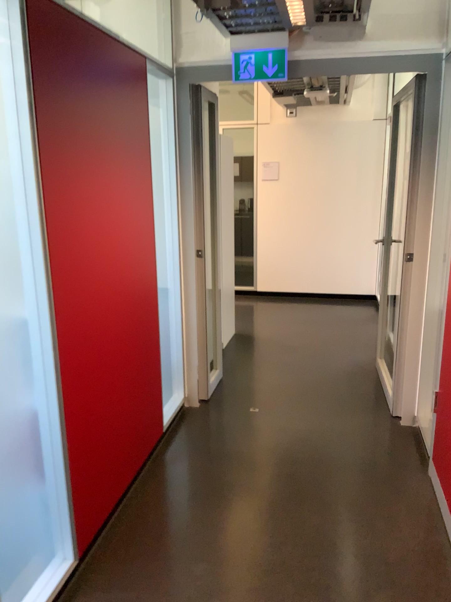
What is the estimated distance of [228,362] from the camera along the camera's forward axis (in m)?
4.33

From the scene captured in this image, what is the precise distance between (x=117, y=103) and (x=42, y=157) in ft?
2.35

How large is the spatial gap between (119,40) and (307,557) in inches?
101

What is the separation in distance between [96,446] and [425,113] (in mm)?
2440

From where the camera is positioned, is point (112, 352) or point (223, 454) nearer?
point (112, 352)

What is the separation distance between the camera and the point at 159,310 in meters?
3.34

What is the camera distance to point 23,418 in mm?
1823

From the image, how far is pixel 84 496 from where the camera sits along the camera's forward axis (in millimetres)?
2062

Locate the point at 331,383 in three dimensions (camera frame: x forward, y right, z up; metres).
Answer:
(3.86, 0.82, -0.68)

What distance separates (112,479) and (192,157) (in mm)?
1954

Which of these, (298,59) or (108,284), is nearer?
(108,284)

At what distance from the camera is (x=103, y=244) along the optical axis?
2.18 metres

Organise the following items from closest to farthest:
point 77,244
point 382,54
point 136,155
point 77,244 < point 136,155 < point 382,54

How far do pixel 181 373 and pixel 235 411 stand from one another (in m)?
0.45

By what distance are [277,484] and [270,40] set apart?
7.82 ft

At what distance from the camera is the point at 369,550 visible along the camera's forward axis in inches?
84.5

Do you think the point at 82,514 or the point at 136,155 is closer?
the point at 82,514

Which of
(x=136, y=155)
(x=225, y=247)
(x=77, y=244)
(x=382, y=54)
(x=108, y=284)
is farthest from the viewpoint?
(x=225, y=247)

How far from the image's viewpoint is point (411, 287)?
303cm

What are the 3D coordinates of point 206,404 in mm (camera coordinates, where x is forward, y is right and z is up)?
(3551, -126, -777)

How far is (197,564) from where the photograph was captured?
2.09 metres

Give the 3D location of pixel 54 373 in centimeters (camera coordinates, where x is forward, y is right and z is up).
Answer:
(183, -62, -29)

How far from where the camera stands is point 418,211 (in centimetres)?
290
